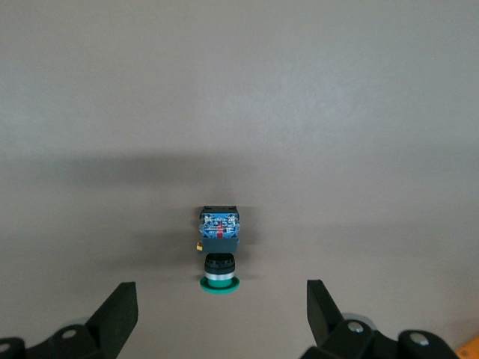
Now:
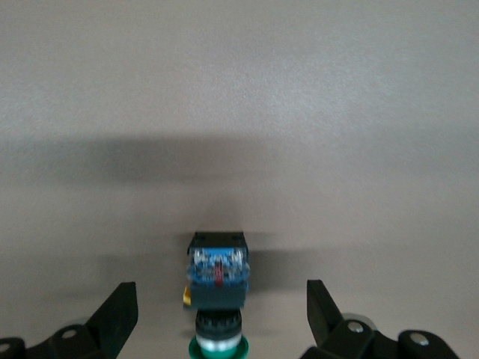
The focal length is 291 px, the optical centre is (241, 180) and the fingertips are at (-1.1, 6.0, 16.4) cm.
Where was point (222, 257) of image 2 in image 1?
[222, 218]
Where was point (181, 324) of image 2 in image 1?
[192, 271]
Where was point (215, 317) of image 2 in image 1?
[218, 259]
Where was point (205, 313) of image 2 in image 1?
[211, 256]
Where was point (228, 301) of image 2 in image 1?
[226, 247]
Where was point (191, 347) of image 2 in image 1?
[201, 282]
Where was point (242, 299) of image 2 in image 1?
[235, 247]
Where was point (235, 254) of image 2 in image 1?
[230, 217]
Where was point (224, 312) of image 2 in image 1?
[223, 255]
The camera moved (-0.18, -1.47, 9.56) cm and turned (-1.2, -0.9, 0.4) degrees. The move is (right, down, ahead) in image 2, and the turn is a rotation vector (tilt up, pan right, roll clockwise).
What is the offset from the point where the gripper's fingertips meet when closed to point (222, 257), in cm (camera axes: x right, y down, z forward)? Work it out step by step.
In image 1: (222, 218)
Lens distortion: small
Without the rotation = (222, 218) rotated by (1.2, 0.9, -0.4) degrees = (227, 212)
Parallax in y = 212 - 257 = -45 px
Pixels from centre = 212 - 180 = 32 px
Depth = (focal length * move down - pixels from centre * move ahead) / parallax = (291 * (-1.47) - 32 * 9.56) / (-45) = (-427.77 - 305.92) / (-45) = -733.69 / (-45) = 16.3 cm
Right of the camera = (x - centre x) * depth / focal length = (222 - 241) * 16.3 / 291 = -1.1 cm
Down from the camera = (y - centre y) * depth / focal length = (257 - 180) * 16.3 / 291 = 4.3 cm
Offset = (right, down, depth) - fingertips = (-1.1, 4.3, 16.3) - (-1.1, 6.0, 16.4) = (0.0, -1.7, -0.1) cm
Between the fingers? maybe
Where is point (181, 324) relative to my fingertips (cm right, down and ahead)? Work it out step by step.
In image 1: (192, 271)
Lens distortion: small
Without the rotation = (192, 271) rotated by (1.2, 0.9, -0.4) degrees = (198, 264)
Parallax in y = 264 - 324 = -60 px
Pixels from centre = 264 - 180 = 84 px
Depth = (focal length * move down - pixels from centre * move ahead) / parallax = (291 * (-1.47) - 84 * 9.56) / (-60) = (-427.77 - 803.04) / (-60) = -1230.81 / (-60) = 20.5 cm
Right of the camera ≈ -4.3 cm
Down from the camera ≈ 10.3 cm
Offset = (right, down, depth) - fingertips = (-4.3, 10.3, 20.5) - (-1.1, 6.0, 16.4) = (-3.2, 4.3, 4.1) cm
Between the fingers? no
